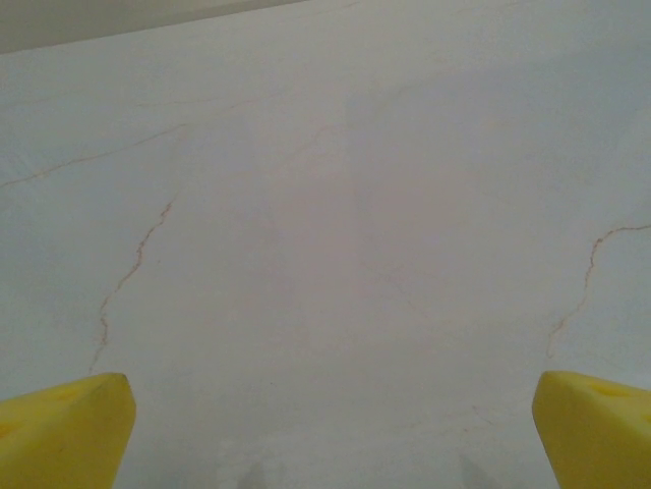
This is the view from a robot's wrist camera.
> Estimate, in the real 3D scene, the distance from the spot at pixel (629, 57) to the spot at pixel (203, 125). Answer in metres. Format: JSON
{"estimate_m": 0.272}
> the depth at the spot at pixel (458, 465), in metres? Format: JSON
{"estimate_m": 0.129}
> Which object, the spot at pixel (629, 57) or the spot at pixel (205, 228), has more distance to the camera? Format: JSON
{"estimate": "spot at pixel (629, 57)"}
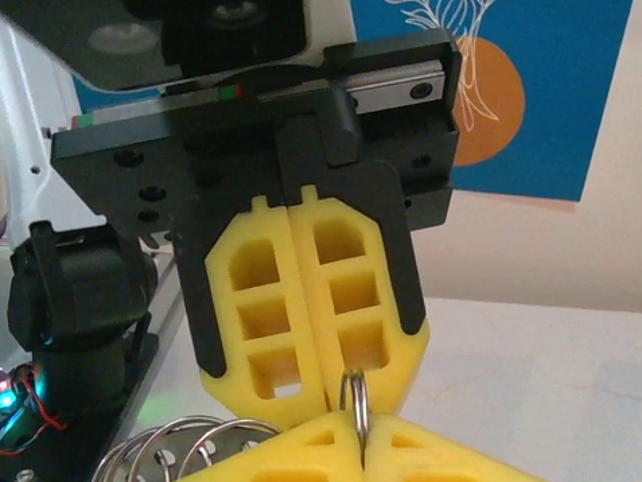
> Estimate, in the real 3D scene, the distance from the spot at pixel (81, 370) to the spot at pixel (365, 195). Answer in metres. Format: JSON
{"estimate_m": 0.341}
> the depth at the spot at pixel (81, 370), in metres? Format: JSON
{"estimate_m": 0.388}
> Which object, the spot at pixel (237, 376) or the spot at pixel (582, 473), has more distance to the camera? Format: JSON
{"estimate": "spot at pixel (582, 473)"}
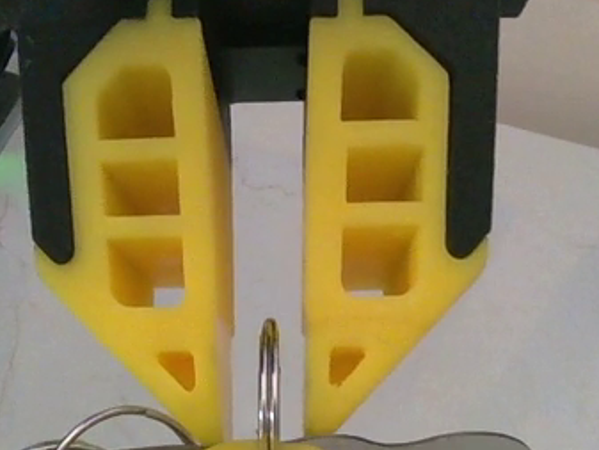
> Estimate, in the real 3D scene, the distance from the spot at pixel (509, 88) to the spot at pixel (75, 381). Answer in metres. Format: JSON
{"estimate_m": 0.561}
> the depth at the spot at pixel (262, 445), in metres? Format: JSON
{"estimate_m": 0.087}
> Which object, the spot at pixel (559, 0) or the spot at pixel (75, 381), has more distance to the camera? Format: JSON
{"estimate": "spot at pixel (559, 0)"}
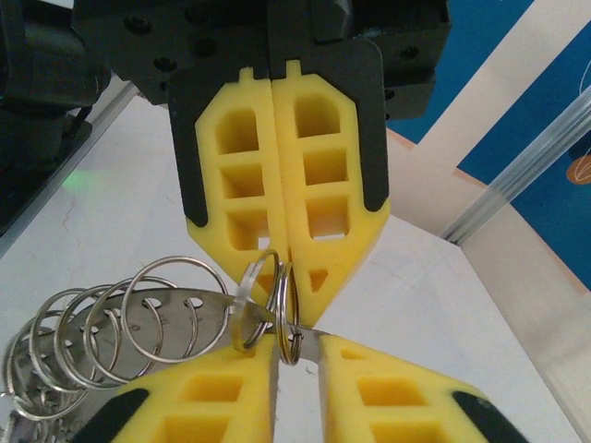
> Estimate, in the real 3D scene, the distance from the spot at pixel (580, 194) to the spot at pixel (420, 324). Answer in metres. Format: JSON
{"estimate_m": 0.419}
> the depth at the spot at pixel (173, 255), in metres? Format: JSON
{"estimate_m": 0.358}
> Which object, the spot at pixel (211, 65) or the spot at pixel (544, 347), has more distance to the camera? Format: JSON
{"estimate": "spot at pixel (544, 347)"}
